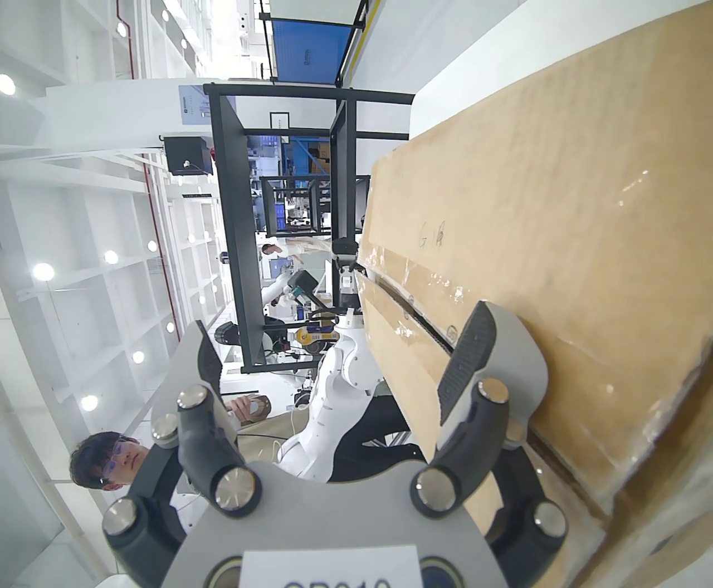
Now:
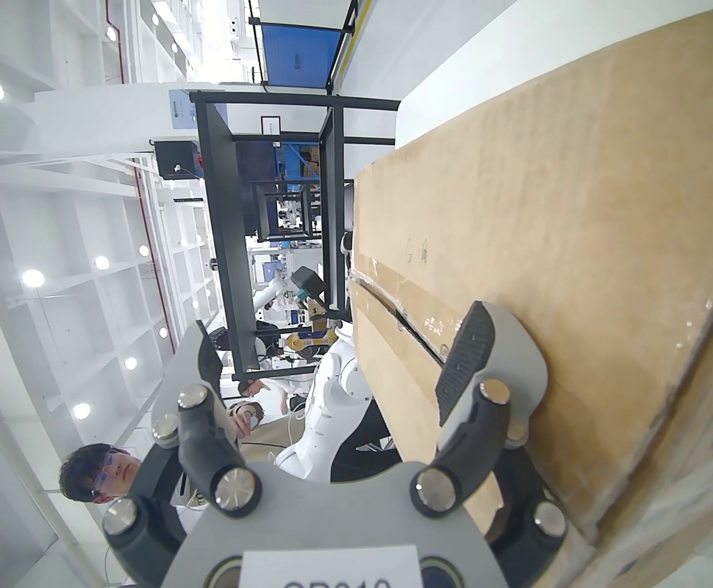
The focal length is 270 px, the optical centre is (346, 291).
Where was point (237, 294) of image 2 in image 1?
[247, 288]
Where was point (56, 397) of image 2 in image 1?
[65, 389]
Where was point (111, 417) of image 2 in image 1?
[118, 409]
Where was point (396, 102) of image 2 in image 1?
[410, 96]
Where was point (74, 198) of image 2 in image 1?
[84, 193]
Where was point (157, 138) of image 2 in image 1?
[167, 134]
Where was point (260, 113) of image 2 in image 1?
[269, 109]
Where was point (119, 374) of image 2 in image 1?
[127, 367]
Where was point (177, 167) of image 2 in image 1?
[186, 162]
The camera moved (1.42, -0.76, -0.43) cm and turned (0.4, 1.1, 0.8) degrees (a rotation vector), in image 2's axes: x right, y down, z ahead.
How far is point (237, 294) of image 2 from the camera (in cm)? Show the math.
In image 1: (247, 288)
Lens distortion: small
Without the rotation = (247, 288) rotated by (-0.4, -1.1, -0.8) degrees = (241, 291)
Shift in x = 241 - 237 = 4 px, too small to triangulate
Depth: about 79.7 cm
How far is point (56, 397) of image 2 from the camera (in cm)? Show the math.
In image 1: (65, 389)
Lens distortion: too large to triangulate
Depth: about 287.8 cm
